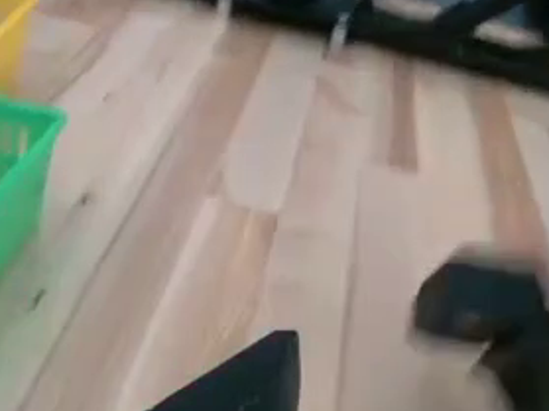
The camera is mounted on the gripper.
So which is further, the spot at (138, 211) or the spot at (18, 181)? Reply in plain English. The spot at (138, 211) is farther.
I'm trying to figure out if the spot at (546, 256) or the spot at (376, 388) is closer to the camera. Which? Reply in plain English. That's the spot at (376, 388).
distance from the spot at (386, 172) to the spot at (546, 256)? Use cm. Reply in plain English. Roughly 12.3 cm in a straight line.
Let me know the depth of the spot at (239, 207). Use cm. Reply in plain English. 37.9 cm.
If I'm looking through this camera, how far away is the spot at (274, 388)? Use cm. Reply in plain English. About 8.6 cm from the camera.
